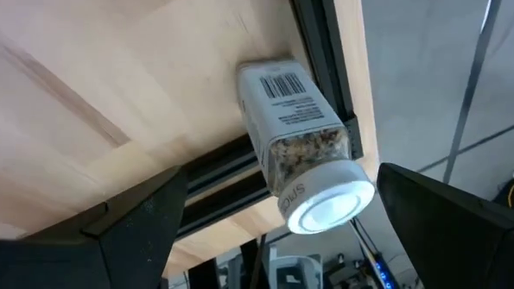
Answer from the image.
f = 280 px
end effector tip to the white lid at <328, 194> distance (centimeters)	2.9
